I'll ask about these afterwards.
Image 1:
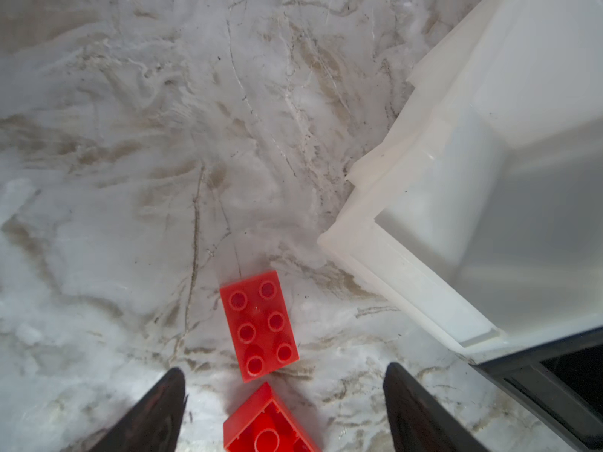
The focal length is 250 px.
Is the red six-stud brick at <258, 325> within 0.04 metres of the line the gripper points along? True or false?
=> True.
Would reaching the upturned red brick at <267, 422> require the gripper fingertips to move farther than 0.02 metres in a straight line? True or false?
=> True.
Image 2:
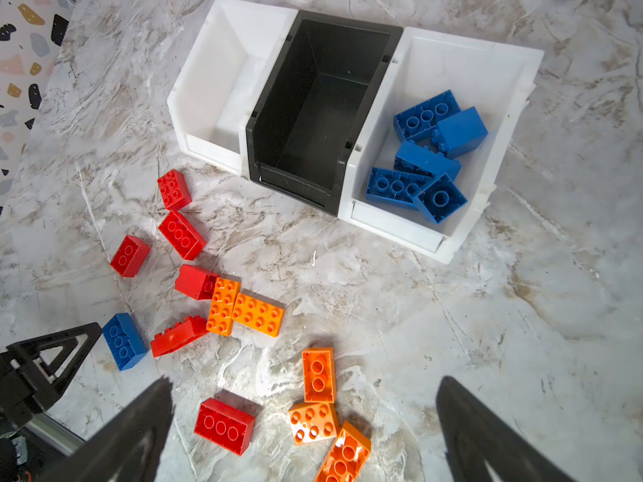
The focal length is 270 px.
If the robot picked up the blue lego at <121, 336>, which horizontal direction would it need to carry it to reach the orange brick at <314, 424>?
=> Right.
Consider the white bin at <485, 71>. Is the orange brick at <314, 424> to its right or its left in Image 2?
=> Left.
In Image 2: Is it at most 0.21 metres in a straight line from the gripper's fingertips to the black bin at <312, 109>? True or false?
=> False.
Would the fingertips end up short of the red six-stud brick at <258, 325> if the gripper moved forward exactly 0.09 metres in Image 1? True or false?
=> False.
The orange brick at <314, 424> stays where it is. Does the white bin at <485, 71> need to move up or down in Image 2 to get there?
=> Down.
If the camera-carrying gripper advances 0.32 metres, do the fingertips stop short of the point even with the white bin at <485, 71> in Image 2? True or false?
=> False.
